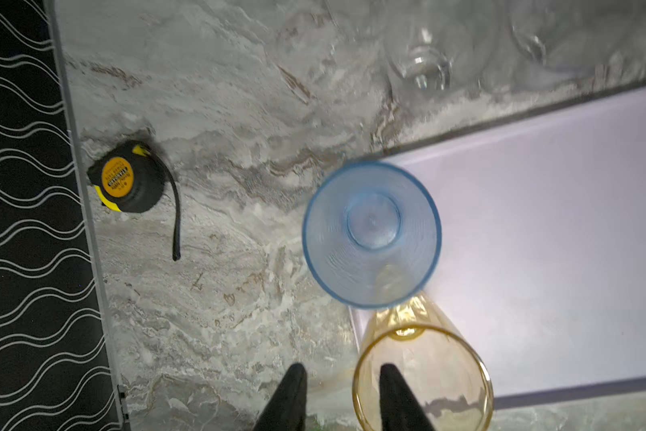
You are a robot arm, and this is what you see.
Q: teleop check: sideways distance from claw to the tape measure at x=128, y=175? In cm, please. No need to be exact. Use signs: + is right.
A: -24
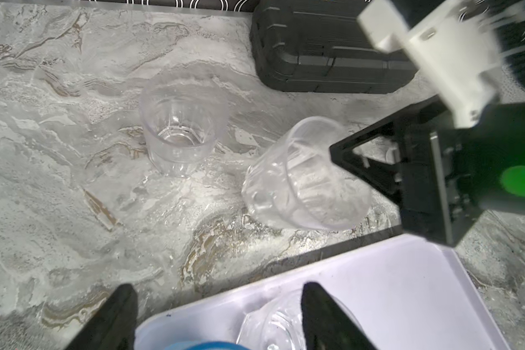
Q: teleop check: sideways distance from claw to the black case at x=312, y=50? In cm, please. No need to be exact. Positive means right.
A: +12
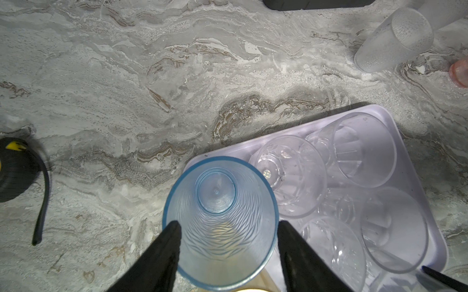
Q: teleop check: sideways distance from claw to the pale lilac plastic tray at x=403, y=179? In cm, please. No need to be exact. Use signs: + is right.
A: +30
